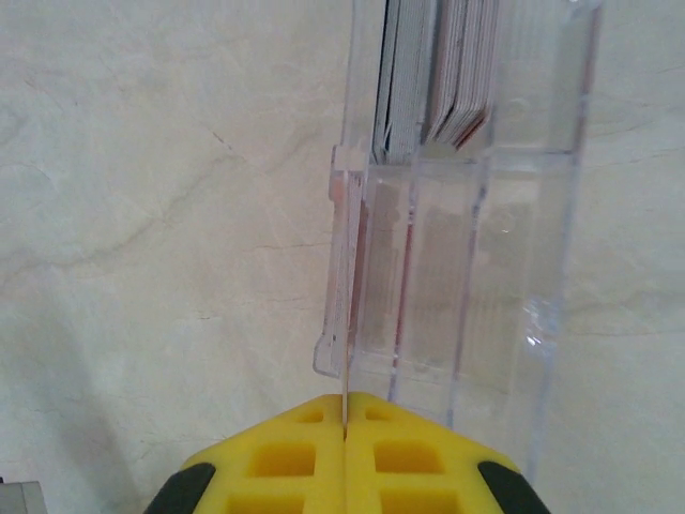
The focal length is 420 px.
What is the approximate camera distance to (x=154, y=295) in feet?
0.95

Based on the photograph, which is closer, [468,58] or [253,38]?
[468,58]

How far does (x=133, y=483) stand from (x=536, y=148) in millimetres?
344

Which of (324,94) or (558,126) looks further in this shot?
(324,94)

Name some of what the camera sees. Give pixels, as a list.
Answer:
- credit cards (460, 86)
- thin sheet (345, 321)
- clear rack (471, 278)

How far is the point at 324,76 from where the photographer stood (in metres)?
0.23

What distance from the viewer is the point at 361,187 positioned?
0.22 meters

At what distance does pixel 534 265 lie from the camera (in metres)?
0.20

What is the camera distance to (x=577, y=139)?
0.19m

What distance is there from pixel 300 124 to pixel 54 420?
0.31 meters

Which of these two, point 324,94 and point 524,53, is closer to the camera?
point 524,53

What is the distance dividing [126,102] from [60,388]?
22.8cm

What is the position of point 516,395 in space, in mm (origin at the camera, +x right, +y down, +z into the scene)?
(87, 67, 203)

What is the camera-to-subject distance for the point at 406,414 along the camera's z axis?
78 millimetres

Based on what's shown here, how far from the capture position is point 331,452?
2.61 inches

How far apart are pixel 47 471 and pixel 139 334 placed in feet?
0.54

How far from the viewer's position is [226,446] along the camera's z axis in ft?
0.23

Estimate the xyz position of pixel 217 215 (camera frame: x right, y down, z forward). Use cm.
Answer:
(-7.5, -2.7, 26.5)
